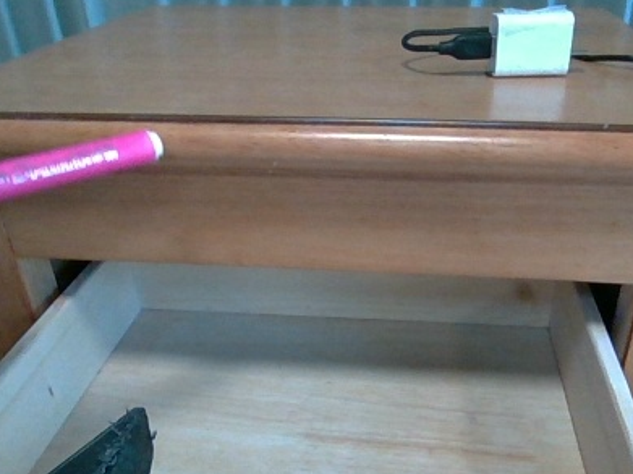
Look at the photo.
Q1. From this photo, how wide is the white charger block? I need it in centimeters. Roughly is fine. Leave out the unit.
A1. 5

